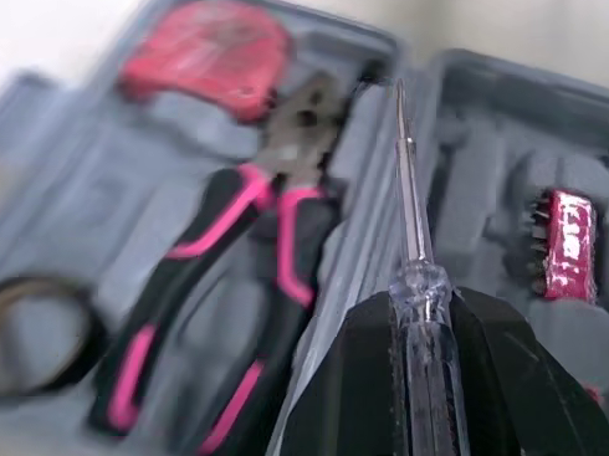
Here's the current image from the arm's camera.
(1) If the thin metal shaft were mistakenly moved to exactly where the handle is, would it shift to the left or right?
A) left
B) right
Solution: A)
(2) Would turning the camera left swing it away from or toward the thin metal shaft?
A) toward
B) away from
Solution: B)
